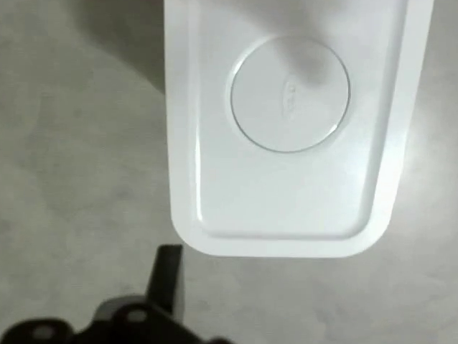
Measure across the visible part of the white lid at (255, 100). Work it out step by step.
Physical span: about 10.6 cm
Opposite edges: (166, 100), (413, 100)
Span in the image = 413 - 166 = 247 px
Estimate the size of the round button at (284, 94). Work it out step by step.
Physical span: about 5.0 cm
Opposite edges: (231, 94), (349, 94)
Span in the image = 349 - 231 = 118 px
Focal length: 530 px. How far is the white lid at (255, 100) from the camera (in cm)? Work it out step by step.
Depth = focal length * physical span / span in the image = 530 * 10.6 / 247 = 22.7 cm
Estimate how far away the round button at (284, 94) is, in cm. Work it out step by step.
Depth = focal length * physical span / span in the image = 530 * 5.0 / 118 = 22.5 cm
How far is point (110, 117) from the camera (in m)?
0.398
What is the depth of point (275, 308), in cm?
48.4
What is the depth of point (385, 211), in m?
0.251
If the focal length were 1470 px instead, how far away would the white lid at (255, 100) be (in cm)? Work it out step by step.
Depth = focal length * physical span / span in the image = 1470 * 10.6 / 247 = 63.1 cm
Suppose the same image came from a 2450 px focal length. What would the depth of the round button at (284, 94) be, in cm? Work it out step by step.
Depth = focal length * physical span / span in the image = 2450 * 5.0 / 118 = 103.8 cm
